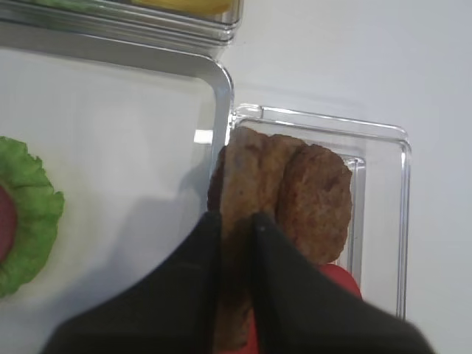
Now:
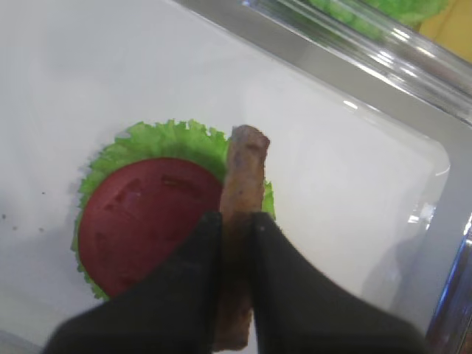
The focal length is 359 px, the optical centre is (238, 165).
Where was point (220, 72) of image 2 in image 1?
out of view
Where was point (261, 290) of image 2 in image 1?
on the gripper
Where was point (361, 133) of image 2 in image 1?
[127, 92]
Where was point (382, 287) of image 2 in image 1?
[186, 213]
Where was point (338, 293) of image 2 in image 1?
on the gripper
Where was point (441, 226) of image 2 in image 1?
[217, 146]
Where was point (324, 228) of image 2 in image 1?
[118, 182]
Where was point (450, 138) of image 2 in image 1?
[203, 72]
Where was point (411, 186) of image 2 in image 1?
[186, 123]
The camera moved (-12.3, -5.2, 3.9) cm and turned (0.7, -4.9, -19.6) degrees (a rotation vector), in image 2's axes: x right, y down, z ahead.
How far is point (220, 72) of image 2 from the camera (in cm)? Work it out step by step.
Match in image 1: out of view, so can't triangulate
Estimated depth ~ 23.8 cm
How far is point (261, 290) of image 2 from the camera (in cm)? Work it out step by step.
Match in image 1: it moves with the camera, so can't triangulate
Estimated depth ~ 8.9 cm
